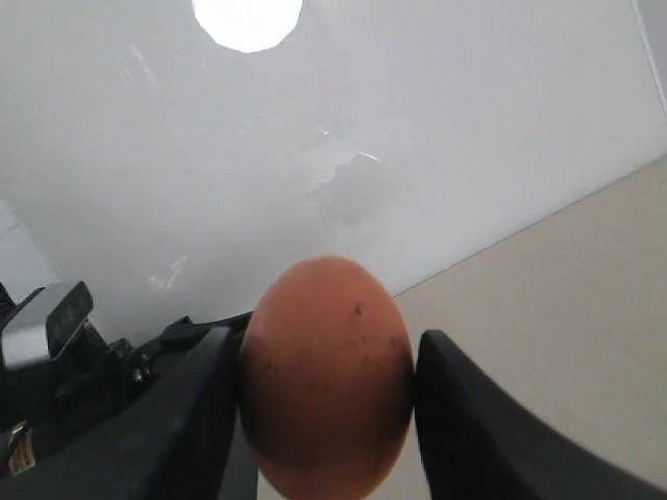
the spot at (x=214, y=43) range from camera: 63.3 centimetres.
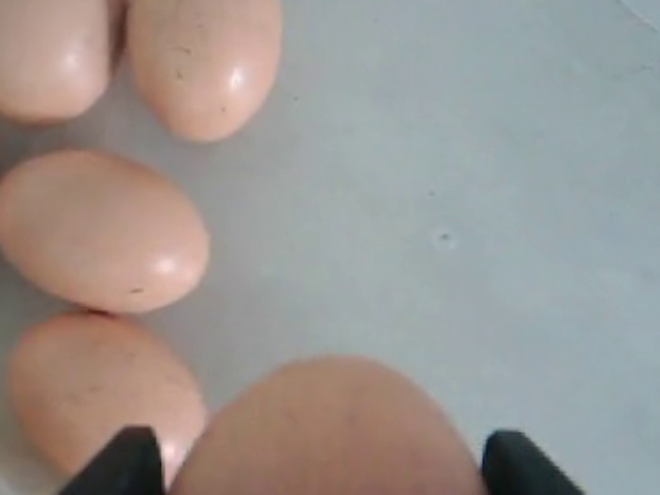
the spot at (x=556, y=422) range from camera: 27.2 centimetres.
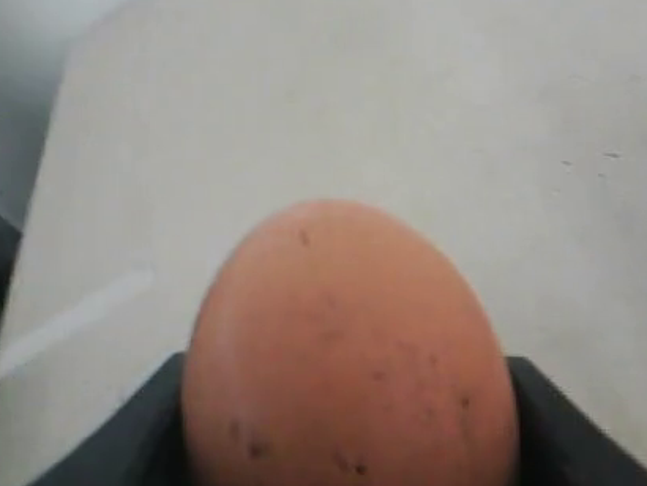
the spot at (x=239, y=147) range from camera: 43.6 centimetres.
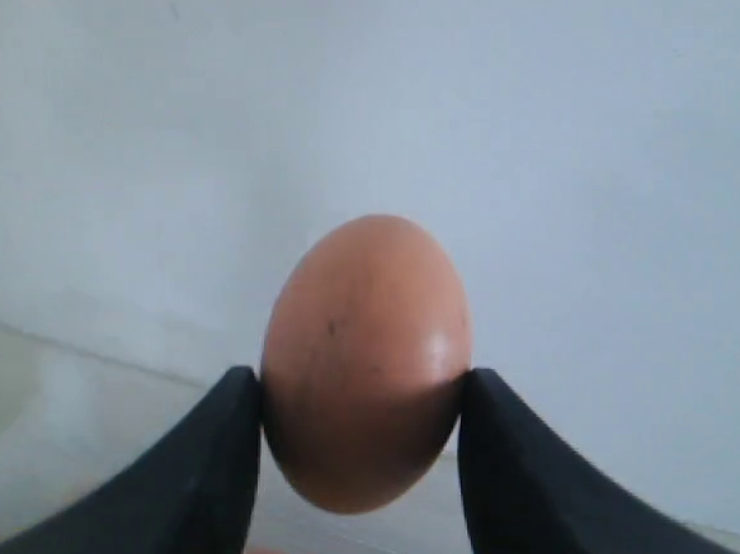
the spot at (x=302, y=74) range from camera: 41.1 centimetres.
